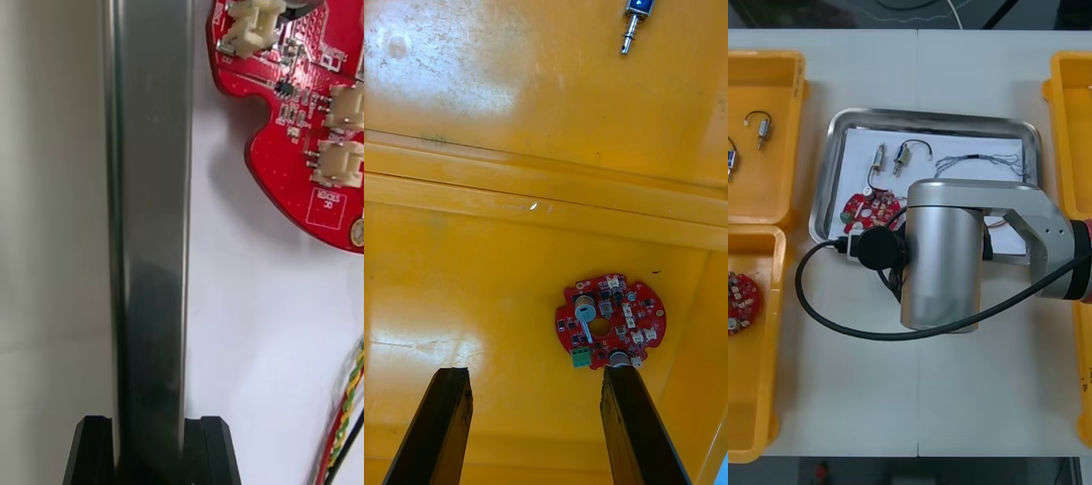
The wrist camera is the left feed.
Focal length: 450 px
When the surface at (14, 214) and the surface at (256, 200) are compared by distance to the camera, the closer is the surface at (14, 214).
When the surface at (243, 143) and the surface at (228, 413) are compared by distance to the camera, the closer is the surface at (243, 143).
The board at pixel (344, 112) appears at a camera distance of 12.0 centimetres.
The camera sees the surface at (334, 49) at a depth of 11.7 centimetres.
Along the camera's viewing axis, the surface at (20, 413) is 12.5 centimetres out.
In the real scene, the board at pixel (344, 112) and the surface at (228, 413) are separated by 10.3 centimetres, point to point.
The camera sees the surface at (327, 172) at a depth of 12.5 centimetres.
